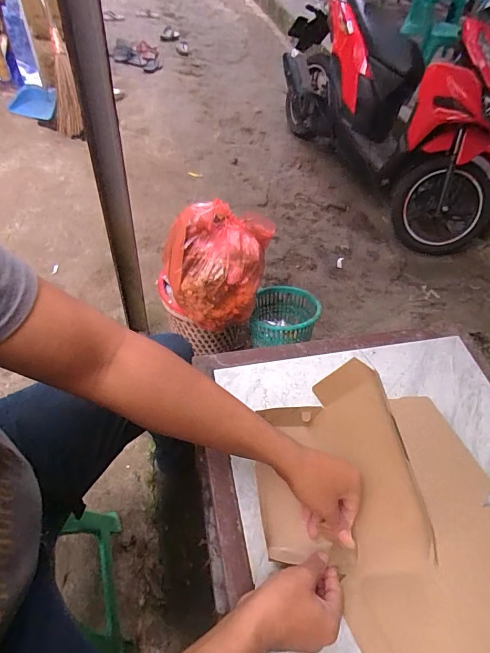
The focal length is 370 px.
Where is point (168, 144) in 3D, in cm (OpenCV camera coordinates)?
(-50.7, -120.4, 245.7)

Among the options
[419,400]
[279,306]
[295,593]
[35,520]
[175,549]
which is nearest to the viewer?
[295,593]

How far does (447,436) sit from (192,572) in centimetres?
76.4

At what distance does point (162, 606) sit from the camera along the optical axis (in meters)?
0.93

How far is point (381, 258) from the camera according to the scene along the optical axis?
6.393 ft

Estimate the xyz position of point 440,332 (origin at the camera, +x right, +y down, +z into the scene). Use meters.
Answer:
(0.395, 0.012, 0.749)

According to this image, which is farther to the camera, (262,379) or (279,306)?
(279,306)

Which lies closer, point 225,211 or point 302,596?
point 302,596

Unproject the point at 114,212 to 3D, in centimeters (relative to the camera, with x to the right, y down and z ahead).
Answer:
(-36.4, -31.8, 103.7)

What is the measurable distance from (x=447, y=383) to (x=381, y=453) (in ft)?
0.93

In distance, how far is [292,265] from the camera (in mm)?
1856

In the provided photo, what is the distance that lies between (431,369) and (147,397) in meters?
0.54

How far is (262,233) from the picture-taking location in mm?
1105

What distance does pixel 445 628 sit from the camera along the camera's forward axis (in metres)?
0.46

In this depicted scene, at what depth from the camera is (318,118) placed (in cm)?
226.5

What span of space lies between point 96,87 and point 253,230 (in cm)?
51.3

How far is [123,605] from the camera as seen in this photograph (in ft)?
3.08

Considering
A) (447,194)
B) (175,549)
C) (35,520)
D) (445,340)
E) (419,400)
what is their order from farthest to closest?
(447,194) > (175,549) > (445,340) > (419,400) > (35,520)

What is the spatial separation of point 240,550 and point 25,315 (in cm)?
39.9

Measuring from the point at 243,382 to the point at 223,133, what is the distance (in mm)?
2373

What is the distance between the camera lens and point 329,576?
0.44 m

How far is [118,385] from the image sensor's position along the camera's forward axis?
393mm

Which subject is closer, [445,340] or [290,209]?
[445,340]
